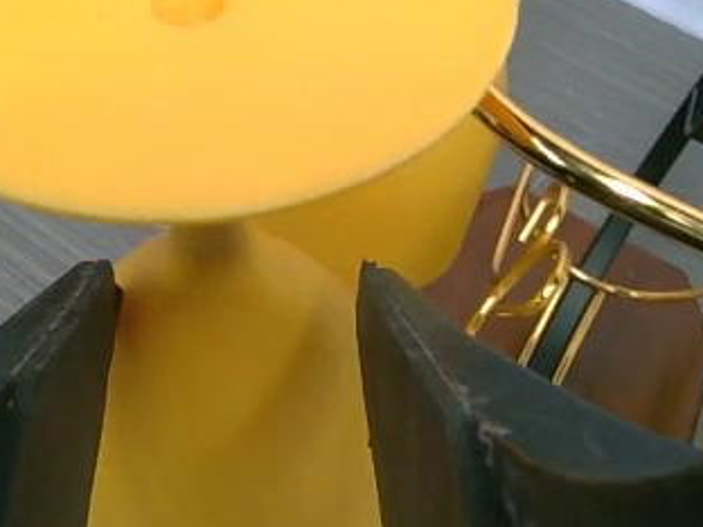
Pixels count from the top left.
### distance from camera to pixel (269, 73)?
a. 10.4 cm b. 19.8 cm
a

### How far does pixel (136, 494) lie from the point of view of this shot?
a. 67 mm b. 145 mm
b

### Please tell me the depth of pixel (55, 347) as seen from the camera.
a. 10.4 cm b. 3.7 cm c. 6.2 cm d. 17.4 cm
a

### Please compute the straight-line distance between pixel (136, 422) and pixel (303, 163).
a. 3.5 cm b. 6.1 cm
b

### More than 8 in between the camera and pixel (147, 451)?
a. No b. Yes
a

